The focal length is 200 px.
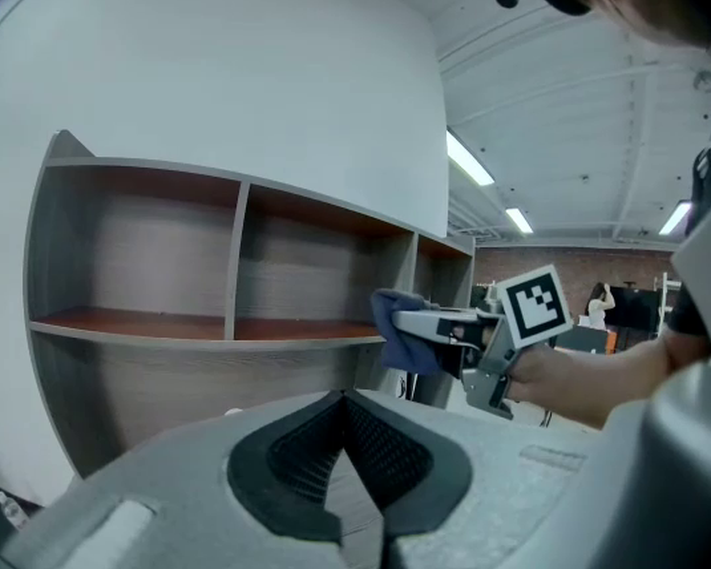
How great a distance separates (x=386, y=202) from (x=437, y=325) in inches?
16.24

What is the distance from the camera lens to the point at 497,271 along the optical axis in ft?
14.726

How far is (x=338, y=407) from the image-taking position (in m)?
0.094

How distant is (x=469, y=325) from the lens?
19.7cm

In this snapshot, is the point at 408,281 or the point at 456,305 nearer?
the point at 408,281

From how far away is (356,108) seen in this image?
0.459 metres

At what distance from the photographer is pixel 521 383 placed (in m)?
0.173

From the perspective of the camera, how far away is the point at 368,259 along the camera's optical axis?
0.500 m

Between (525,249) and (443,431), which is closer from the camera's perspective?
(443,431)

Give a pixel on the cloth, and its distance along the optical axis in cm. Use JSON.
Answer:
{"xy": [396, 337], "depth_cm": 25.1}

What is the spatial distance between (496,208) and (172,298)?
4.638 meters

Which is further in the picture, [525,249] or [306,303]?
[525,249]

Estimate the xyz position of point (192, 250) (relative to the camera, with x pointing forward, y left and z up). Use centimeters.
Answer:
(29.3, 28.8, 6.3)

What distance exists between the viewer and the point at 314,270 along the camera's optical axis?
42.8 cm

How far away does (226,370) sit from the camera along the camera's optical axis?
13.11 inches

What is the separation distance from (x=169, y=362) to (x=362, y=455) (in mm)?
401

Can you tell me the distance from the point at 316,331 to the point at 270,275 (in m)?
0.149

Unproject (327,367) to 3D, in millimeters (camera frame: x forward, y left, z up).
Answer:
(459, 67, -202)
